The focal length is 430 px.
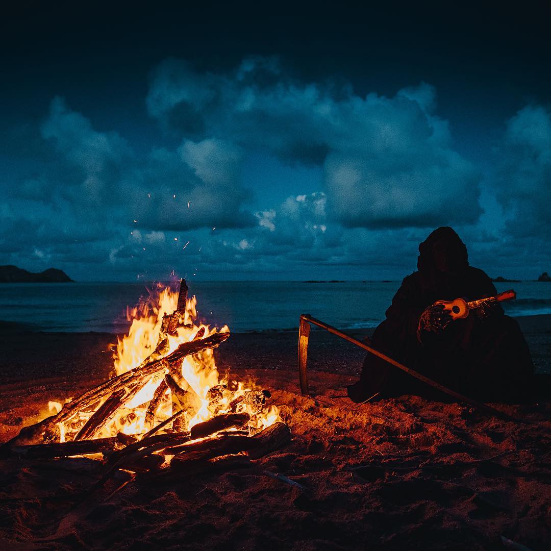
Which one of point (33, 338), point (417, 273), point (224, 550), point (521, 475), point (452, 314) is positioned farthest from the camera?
point (33, 338)

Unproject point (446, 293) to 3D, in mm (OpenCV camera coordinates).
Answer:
(2400, 248, 6012)

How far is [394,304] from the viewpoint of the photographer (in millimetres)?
6277

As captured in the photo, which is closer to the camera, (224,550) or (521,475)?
(224,550)

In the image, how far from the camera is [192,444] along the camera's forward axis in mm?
4020

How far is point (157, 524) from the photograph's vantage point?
2996mm

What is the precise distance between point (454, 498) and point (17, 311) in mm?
44737

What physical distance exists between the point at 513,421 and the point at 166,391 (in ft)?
13.4

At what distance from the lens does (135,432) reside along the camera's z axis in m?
4.89

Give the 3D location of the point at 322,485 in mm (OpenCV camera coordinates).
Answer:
(378, 1706, 3465)

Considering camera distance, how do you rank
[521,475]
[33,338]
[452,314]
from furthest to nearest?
[33,338] > [452,314] > [521,475]

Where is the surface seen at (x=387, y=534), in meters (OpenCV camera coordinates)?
(0.74, 1.71, 2.82)

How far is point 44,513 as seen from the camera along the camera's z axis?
325 cm

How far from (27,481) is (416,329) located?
467cm

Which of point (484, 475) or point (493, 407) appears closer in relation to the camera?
point (484, 475)

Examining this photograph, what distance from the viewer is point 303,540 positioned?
273 centimetres

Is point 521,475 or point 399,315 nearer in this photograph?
point 521,475

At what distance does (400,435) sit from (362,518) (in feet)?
6.32

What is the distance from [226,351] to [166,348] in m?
7.03

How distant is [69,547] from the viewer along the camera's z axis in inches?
109

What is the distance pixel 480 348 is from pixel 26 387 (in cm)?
731

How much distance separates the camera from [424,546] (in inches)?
105

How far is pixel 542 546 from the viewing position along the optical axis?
267 cm
